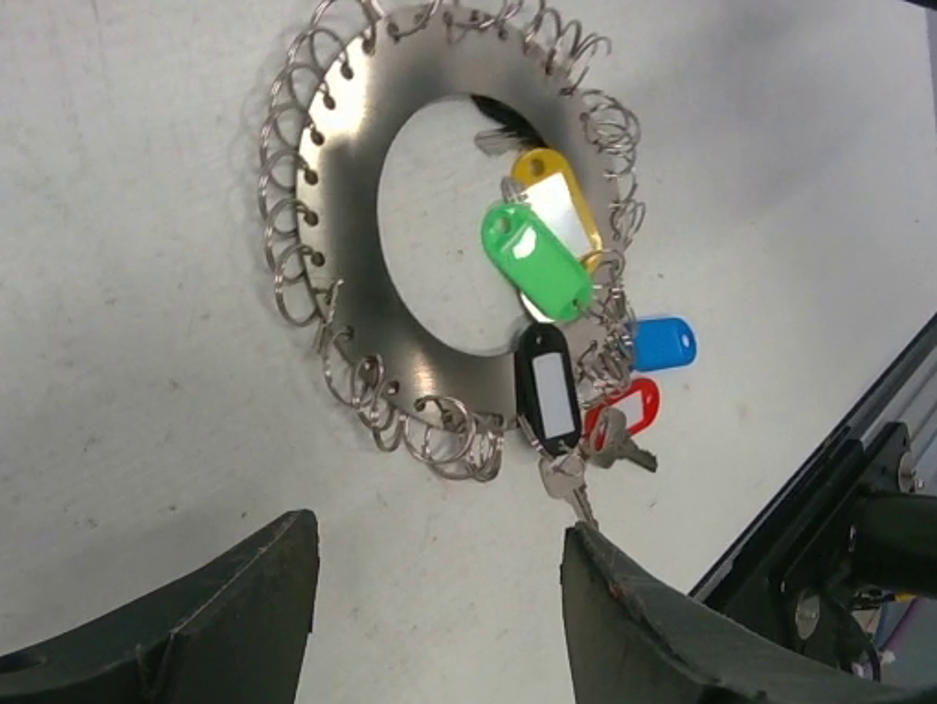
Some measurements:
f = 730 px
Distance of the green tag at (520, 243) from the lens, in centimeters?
25.4 centimeters.

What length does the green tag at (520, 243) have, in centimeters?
4.9 centimeters.

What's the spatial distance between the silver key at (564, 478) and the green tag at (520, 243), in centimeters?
9.2 centimeters.

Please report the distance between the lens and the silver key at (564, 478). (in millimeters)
286 millimeters.

